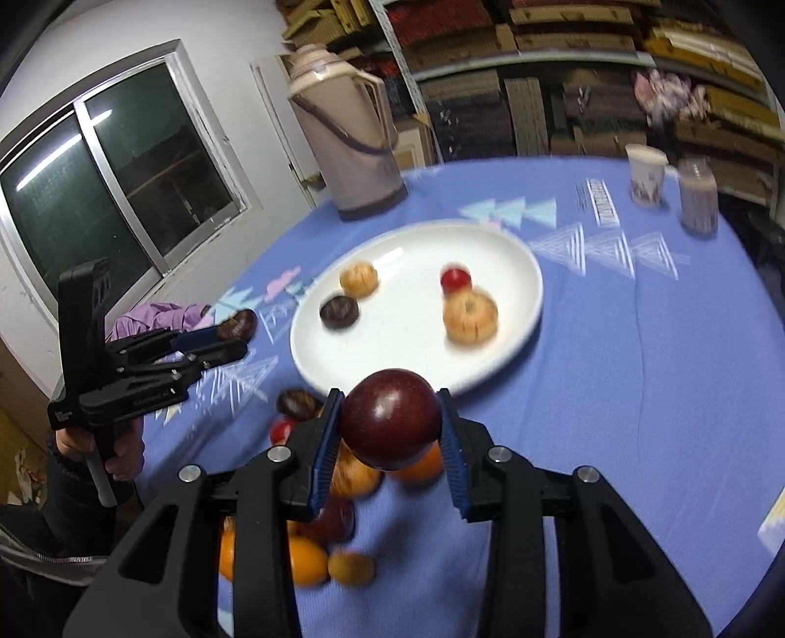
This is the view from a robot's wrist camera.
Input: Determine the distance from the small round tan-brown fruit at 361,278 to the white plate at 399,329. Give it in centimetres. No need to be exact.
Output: It comes to 8 centimetres.
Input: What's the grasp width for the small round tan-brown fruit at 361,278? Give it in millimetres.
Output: I'd put it at 42 millimetres.
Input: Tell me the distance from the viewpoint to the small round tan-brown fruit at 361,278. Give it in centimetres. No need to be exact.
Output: Around 34 centimetres.
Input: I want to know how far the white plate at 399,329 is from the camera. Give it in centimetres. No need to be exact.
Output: The camera is 30 centimetres from the white plate at 399,329.
